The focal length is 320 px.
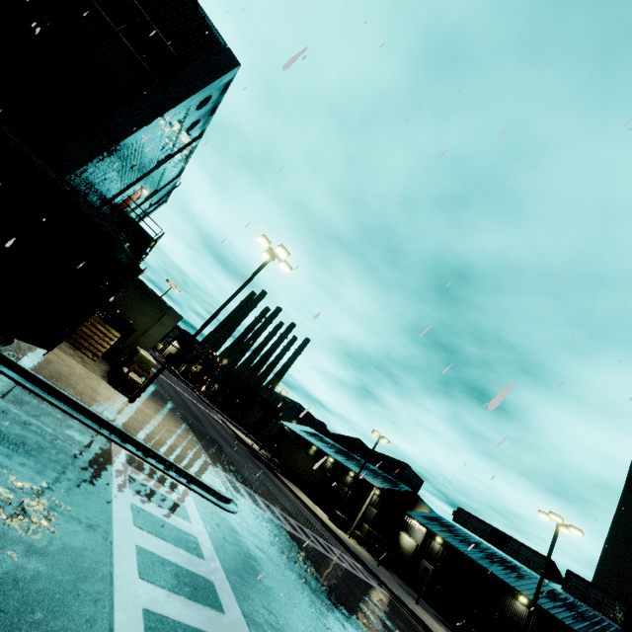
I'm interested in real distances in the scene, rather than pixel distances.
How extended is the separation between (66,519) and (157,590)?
1.78m

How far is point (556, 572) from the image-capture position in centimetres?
3347

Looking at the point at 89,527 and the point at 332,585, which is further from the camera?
the point at 332,585

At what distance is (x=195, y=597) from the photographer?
5.44 metres

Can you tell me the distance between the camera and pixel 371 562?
84.0ft

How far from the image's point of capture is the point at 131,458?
8977 mm

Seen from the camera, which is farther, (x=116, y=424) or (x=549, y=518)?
(x=549, y=518)

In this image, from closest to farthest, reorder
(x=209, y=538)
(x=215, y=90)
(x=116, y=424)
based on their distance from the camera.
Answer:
1. (x=209, y=538)
2. (x=116, y=424)
3. (x=215, y=90)

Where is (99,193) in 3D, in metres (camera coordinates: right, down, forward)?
(-11.84, -6.72, 17.27)

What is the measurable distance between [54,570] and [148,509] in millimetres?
3388

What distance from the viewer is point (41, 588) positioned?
11.8 feet

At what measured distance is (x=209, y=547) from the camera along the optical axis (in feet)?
24.8

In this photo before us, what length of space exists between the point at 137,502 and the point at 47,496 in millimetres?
2339

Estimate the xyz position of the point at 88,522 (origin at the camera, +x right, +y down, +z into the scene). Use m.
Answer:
(-3.72, 3.38, 5.16)

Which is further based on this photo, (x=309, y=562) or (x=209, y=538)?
(x=309, y=562)

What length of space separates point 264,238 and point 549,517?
2627 cm

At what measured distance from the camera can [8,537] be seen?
12.6 ft

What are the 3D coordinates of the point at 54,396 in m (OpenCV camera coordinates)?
(-7.10, 2.19, 8.59)

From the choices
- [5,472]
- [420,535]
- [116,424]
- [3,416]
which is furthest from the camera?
[420,535]

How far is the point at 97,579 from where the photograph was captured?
4.27 m

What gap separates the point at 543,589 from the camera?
94.0 feet

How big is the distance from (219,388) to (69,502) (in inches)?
3049

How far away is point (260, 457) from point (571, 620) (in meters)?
30.5
